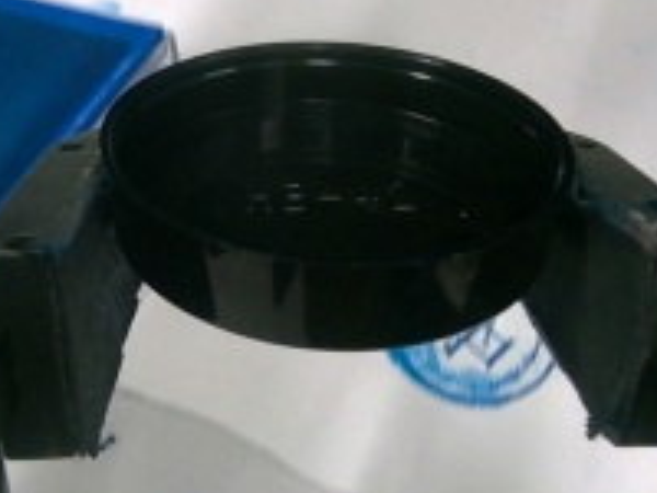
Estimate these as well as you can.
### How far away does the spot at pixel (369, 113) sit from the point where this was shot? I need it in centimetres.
9.8 centimetres

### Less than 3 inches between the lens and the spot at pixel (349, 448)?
no

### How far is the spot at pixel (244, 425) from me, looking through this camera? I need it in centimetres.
16.2 centimetres

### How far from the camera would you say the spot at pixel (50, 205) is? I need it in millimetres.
76 millimetres

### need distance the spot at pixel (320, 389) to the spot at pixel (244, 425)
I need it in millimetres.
19 millimetres

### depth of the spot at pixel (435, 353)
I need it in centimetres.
17.1 centimetres

